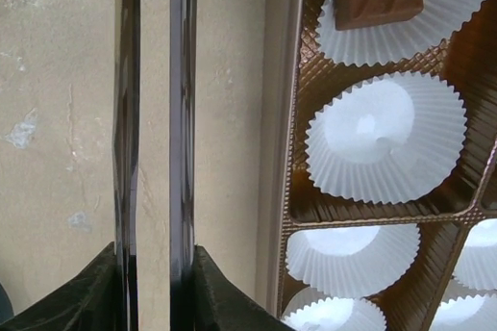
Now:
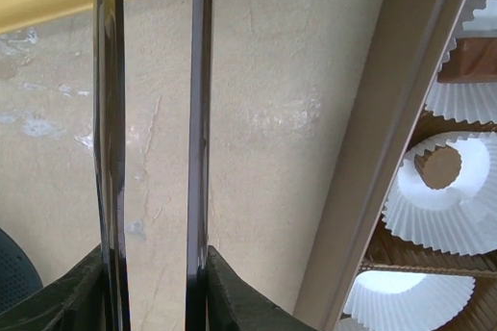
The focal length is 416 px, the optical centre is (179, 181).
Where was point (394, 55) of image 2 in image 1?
[276, 6]
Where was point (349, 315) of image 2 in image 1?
[301, 281]
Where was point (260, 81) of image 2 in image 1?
[165, 54]
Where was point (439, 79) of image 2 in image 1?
[338, 27]
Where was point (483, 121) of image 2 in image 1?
[383, 62]
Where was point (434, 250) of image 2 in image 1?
[365, 202]
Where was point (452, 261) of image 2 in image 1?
[384, 211]
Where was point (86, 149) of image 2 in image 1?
[13, 147]
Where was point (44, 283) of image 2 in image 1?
[5, 287]
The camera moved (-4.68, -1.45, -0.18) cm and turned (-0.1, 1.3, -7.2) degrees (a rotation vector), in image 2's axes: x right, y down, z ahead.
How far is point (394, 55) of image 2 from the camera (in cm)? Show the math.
Match in image 1: (276, 6)
Lens distortion: small
Corrected for the turn = (276, 6) rotated by (0.1, -1.3, 7.2) degrees = (287, 19)
Parallax in x = 287 - 394 = -107 px
Pixels from centre = 287 - 179 = 108 px
Depth = (focal length × move right - pixels from centre × move ahead) / parallax = (416 × (-4.68) - 108 × (-0.18)) / (-107) = (-1946.88 - (-19.44)) / (-107) = -1927.44 / (-107) = 18.0 cm
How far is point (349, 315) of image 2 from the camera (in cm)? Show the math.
Match in image 1: (301, 281)
Lens distortion: small
Corrected for the turn = (301, 281) rotated by (0.1, -1.3, 7.2) degrees = (277, 293)
Parallax in x = 277 - 349 = -72 px
Pixels from centre = 277 - 179 = 98 px
Depth = (focal length × move right - pixels from centre × move ahead) / parallax = (416 × (-4.68) - 98 × (-0.18)) / (-72) = (-1946.88 - (-17.64)) / (-72) = -1929.24 / (-72) = 26.8 cm
